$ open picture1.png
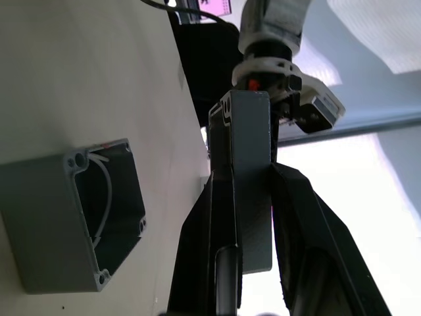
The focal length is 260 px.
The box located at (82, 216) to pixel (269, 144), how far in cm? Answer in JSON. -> {"estimate_cm": 9.8}
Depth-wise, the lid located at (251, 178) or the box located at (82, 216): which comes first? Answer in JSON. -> {"estimate": "lid"}
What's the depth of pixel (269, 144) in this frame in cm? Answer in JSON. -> {"estimate_cm": 10.1}
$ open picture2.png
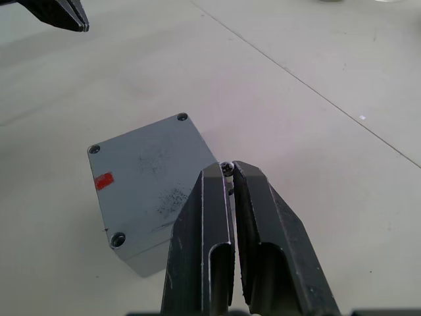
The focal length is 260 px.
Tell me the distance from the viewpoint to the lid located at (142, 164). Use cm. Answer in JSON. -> {"estimate_cm": 15.6}
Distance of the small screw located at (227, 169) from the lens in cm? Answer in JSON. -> {"estimate_cm": 9.8}
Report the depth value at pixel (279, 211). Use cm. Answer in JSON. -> {"estimate_cm": 6.8}
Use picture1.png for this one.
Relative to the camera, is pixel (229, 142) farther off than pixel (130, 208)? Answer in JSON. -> {"estimate": false}
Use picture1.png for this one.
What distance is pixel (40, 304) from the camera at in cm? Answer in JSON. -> {"estimate_cm": 15.5}
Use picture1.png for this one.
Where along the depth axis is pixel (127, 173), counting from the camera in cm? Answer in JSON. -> {"estimate_cm": 19.0}
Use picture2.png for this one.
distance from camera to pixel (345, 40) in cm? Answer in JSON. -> {"estimate_cm": 33.7}
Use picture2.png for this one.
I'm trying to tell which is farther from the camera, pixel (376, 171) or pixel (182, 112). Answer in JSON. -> {"estimate": "pixel (182, 112)"}
